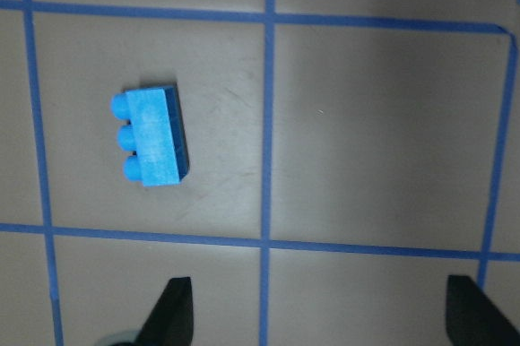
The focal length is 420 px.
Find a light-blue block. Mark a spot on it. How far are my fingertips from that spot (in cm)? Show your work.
Where the fingertips would meet: at (321, 281), depth: about 16.0 cm
Light-blue block: at (154, 135), depth: about 40.6 cm
Forward = object depth - fingertip depth = 40.6 - 16.0 = 24.6 cm
Right of the fingertips: about -14.4 cm
Down from the fingertips: about -5.4 cm
Total distance = sqrt(forward^2 + right^2 + down^2) = sqrt(24.6^2 + (-14.4)^2 + (-5.4)^2) = 29.0 cm
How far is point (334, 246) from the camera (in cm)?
45.8
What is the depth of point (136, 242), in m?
0.464
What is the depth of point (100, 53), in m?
0.419
